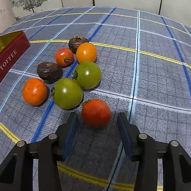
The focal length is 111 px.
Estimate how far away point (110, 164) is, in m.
0.097
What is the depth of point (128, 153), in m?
0.069
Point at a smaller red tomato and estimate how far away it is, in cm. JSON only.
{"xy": [63, 57], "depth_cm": 16.7}
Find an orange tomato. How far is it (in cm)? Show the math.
Location: (86, 52)
Edges: (75, 53), (96, 51)
Size in the image = sqrt((96 - 75)^2 + (53 - 51)^2) = 21 px
Real size: about 3.3 cm
Distance = focal length * real size / size in the image = 111 * 3.3 / 21 = 17.4 cm
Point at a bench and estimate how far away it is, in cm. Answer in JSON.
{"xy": [161, 72], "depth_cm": 16.6}
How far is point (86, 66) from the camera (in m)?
0.136
